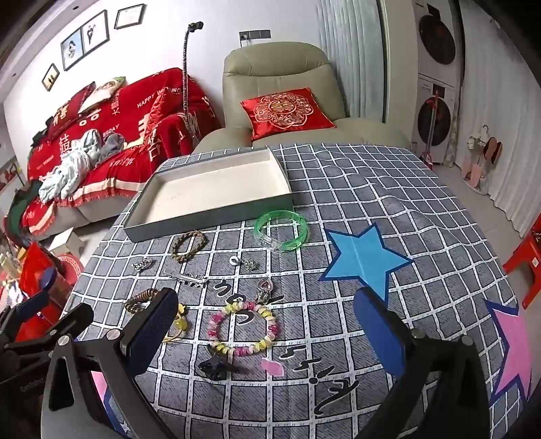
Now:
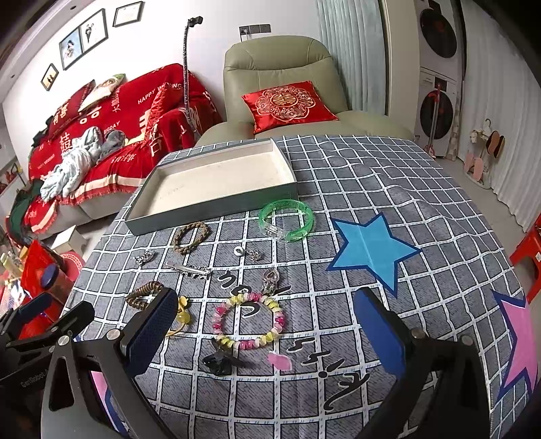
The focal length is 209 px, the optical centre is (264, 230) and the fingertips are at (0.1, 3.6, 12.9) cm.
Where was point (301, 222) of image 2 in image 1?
[296, 233]
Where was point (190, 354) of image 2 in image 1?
[187, 359]
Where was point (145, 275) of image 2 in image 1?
[143, 282]
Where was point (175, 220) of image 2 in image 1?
[173, 228]
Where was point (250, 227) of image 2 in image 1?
[245, 237]
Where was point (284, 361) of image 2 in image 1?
[276, 367]
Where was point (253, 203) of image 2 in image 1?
[250, 212]
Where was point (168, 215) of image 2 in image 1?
[166, 223]
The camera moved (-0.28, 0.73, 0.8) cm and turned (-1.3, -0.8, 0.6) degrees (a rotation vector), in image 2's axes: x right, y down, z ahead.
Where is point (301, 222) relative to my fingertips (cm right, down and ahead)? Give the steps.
In image 1: (296, 233)
Lens distortion: small
Corrected for the turn = (296, 233) rotated by (1.3, 0.8, -0.6) degrees = (299, 228)
Disparity in y = 228 - 222 = 6 px, too small to triangulate
Depth ≈ 28.6 cm
Right of the camera = (x - centre x) · depth / focal length = (301 - 264) · 28.6 / 209 = 5.1 cm
Down from the camera = (y - centre y) · depth / focal length = (222 - 230) · 28.6 / 209 = -1.1 cm
Offset = (right, down, depth) - fingertips = (5.1, -1.1, 28.6) - (0.1, 3.6, 12.9) = (5.0, -4.7, 15.7) cm
Between the fingers? no
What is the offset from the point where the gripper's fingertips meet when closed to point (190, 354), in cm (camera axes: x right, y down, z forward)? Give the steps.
In image 1: (187, 359)
Lens distortion: too large to triangulate
Depth ≈ 17.2 cm
Right of the camera ≈ -7.4 cm
Down from the camera ≈ 12.4 cm
Offset = (right, down, depth) - fingertips = (-7.4, 12.4, 17.2) - (0.1, 3.6, 12.9) = (-7.5, 8.8, 4.3) cm
Between the fingers? no
